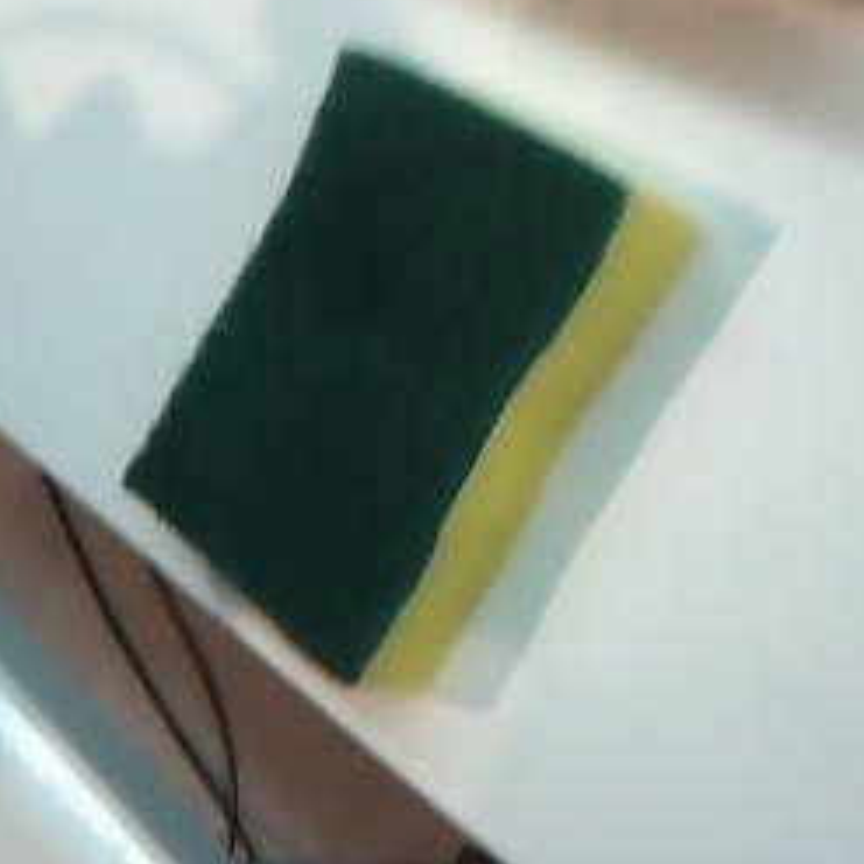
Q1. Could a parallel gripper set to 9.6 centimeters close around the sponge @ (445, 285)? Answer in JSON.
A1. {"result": true}

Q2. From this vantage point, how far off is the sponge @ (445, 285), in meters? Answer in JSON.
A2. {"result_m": 0.280}

